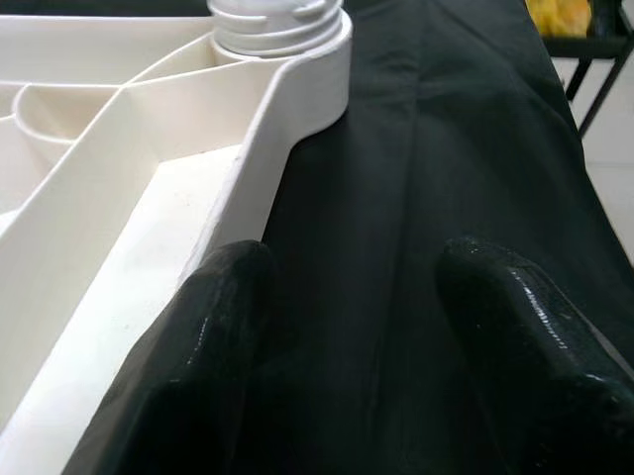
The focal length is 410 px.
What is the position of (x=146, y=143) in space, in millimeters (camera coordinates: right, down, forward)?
(-74, -40, 170)

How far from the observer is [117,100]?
0.486 feet

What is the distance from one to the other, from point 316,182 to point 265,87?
4.2 centimetres

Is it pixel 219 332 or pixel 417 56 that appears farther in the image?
pixel 417 56

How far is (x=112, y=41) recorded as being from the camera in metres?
0.18

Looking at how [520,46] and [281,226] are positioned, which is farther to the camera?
[520,46]

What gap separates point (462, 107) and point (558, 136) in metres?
0.04

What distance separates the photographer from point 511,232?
5.41 inches

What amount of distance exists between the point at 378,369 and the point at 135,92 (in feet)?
0.44

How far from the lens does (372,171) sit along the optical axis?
0.16 m

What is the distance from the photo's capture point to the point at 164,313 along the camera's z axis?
0.228ft

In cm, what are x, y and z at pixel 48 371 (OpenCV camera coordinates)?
(-8.4, 4.1, 12.2)

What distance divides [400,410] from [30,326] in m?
0.11

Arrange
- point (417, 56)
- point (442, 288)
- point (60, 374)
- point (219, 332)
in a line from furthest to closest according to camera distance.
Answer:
1. point (417, 56)
2. point (60, 374)
3. point (442, 288)
4. point (219, 332)

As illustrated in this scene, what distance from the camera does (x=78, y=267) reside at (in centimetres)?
13.6

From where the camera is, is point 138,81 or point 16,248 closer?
point 16,248

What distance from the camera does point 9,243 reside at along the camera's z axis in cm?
10.8

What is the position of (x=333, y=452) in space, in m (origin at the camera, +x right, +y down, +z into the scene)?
(0.003, 0.052, 0.096)

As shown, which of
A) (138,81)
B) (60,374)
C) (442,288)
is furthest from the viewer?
(138,81)

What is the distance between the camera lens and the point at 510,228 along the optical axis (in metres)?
0.14

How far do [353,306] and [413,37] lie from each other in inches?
6.70

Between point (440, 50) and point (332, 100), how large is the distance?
0.268ft

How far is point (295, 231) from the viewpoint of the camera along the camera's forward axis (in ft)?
0.49
